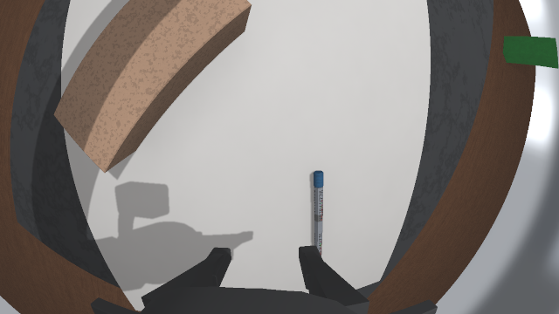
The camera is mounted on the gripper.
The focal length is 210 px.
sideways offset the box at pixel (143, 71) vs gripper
About 63 mm to the left, I think.
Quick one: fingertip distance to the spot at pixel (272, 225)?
That's about 80 mm.
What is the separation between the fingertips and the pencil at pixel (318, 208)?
Roughly 89 mm.
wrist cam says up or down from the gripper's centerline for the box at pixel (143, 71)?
Up from the camera's view.
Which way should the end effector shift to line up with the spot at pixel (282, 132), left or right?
right
